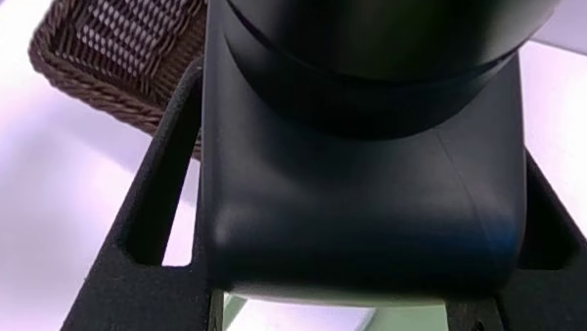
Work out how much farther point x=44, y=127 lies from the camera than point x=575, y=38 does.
11.1 cm
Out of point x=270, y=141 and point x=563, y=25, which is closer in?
point x=270, y=141
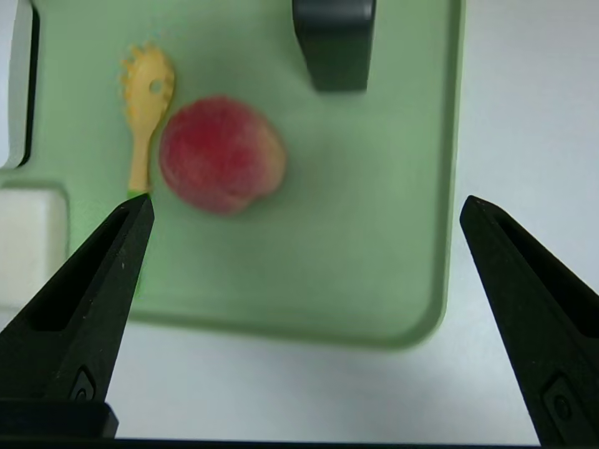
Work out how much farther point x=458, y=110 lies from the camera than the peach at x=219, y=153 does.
5.9 cm
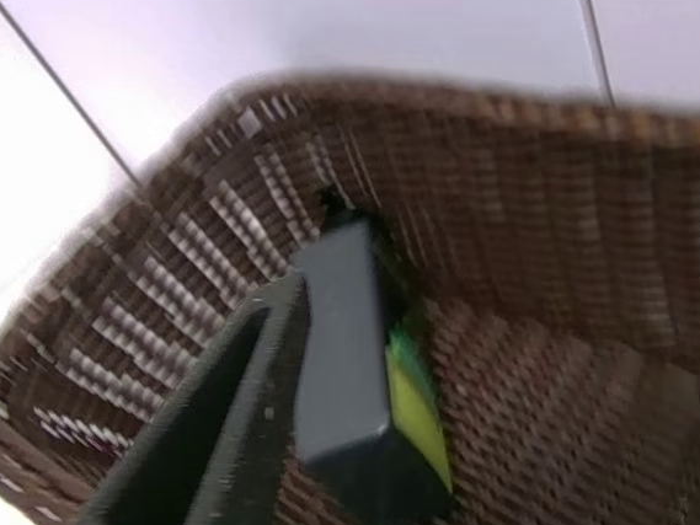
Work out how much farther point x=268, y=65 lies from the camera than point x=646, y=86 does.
13.5 cm
